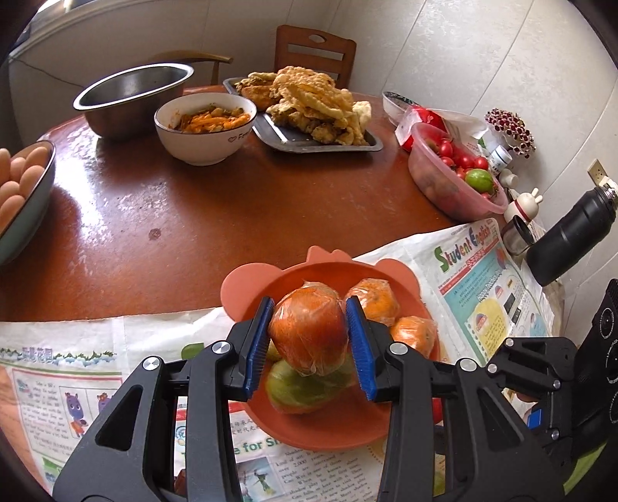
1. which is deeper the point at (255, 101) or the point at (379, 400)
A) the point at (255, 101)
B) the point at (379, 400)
A)
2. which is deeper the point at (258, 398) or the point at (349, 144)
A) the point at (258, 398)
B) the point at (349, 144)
B)
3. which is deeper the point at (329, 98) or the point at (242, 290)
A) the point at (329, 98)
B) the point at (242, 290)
A)
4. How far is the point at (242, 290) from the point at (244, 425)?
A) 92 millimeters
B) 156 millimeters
A)
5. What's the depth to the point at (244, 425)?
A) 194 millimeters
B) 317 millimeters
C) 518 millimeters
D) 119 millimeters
D)
